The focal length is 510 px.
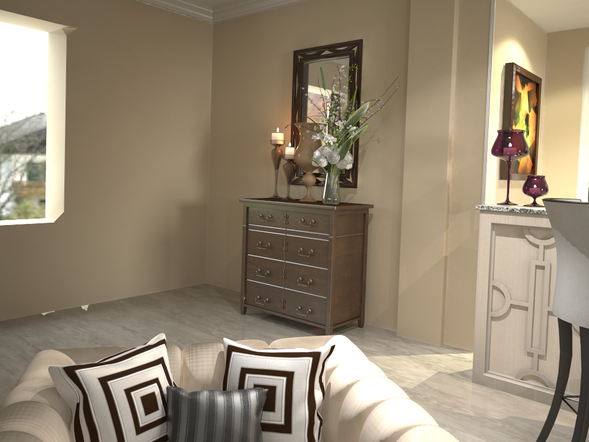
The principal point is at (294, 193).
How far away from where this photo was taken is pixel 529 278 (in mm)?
2357

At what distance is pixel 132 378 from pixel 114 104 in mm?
3055

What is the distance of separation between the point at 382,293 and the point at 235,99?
78.8 inches

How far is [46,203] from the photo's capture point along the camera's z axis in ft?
12.1

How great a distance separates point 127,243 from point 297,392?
3039mm

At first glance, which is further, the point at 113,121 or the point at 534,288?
the point at 113,121

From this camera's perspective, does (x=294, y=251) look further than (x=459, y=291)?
Yes

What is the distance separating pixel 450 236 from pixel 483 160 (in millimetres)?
486

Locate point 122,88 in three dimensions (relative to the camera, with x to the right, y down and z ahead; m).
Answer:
(-1.28, -0.78, 3.79)

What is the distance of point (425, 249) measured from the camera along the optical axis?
3.07m

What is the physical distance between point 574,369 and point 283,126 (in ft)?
8.11

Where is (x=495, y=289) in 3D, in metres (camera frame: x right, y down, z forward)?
(0.97, 0.46, 2.46)

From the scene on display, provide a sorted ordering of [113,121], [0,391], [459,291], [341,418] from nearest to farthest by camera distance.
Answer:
[341,418] → [0,391] → [459,291] → [113,121]

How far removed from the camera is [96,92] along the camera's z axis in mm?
3638

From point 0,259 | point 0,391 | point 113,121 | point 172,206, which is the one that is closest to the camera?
point 0,391

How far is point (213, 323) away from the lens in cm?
333

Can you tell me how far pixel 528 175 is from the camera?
8.30 ft

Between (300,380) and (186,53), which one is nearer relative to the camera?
(300,380)

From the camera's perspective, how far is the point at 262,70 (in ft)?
13.2

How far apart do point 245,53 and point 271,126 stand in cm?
68

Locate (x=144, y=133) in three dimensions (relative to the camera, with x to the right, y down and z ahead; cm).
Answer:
(-116, -46, 395)

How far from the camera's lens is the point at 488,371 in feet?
8.11

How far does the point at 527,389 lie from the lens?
234 centimetres
